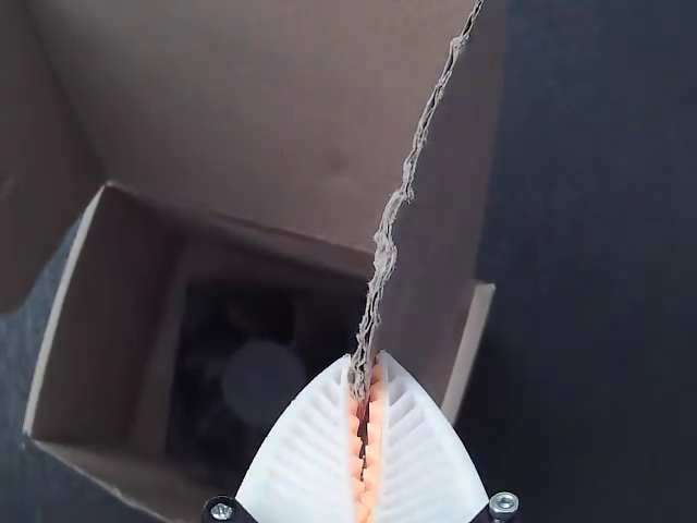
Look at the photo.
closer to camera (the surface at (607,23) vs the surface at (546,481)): The surface at (546,481).
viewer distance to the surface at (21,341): 33 centimeters.
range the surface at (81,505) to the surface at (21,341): 11 centimeters.
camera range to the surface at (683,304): 28 centimeters.
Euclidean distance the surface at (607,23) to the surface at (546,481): 28 centimeters.
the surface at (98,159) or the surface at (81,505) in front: The surface at (98,159).
